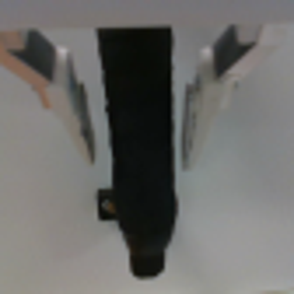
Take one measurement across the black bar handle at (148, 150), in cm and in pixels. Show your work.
True span: about 2.7 cm
Edge pixels: (114, 152), (173, 150)
Apparent span = sqrt((173 - 114)^2 + (152 - 150)^2) = 59 px
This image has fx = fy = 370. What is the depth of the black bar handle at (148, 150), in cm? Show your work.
Distance from the camera = focal length * true span / apparent span = 370 * 2.7 / 59 = 16.9 cm
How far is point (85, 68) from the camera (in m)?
0.220
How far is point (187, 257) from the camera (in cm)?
28.7
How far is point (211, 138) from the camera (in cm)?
24.6
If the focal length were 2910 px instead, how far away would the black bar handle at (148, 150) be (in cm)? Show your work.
Distance from the camera = focal length * true span / apparent span = 2910 * 2.7 / 59 = 133.2 cm
